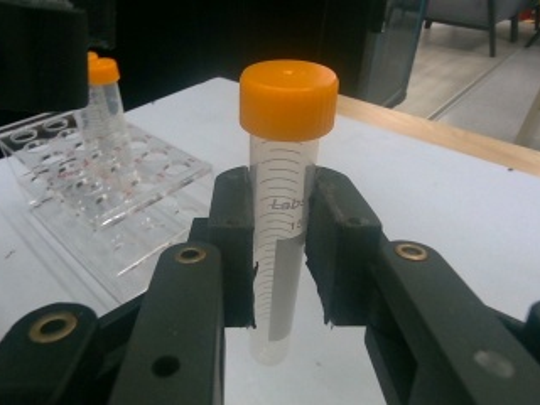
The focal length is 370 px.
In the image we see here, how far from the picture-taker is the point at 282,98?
66 millimetres

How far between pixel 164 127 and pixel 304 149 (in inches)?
14.86

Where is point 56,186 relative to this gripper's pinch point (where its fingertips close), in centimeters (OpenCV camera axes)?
(-13.4, -1.6, 10.4)

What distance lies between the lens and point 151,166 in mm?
232

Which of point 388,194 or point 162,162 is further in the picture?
point 388,194

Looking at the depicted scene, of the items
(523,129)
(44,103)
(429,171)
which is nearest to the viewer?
(44,103)

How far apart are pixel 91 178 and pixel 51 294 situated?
0.084 metres

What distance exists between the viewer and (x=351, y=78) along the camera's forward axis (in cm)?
149.9

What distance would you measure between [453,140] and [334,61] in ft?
3.569

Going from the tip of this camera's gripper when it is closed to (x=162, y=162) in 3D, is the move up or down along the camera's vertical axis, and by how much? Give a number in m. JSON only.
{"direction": "up", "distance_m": 0.032}

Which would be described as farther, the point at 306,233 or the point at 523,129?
the point at 523,129

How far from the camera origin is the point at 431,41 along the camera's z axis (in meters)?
3.330

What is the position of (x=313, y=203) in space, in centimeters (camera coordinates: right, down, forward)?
(1.1, 0.0, 9.3)

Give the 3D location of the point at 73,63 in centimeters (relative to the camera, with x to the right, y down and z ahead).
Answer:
(-4.5, -3.2, 8.2)

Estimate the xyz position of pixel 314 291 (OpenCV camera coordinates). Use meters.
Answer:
(0.029, 0.059, 0.244)

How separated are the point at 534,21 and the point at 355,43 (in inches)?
119.09

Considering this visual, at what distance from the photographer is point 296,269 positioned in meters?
0.103

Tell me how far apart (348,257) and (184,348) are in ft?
0.132

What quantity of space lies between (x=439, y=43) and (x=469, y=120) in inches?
63.94

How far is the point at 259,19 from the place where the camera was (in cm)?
134.6

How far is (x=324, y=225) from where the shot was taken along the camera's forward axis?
8.4 centimetres

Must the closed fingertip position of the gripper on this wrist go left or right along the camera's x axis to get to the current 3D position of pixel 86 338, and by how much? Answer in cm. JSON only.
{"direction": "left", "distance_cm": 3.1}

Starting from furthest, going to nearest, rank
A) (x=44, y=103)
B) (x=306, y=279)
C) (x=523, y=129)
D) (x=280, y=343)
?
(x=523, y=129) → (x=306, y=279) → (x=280, y=343) → (x=44, y=103)

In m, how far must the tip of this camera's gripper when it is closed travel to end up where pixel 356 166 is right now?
0.269

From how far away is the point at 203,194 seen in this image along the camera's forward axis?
12.62 inches

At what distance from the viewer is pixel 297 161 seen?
82 mm

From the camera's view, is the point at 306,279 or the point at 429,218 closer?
the point at 306,279
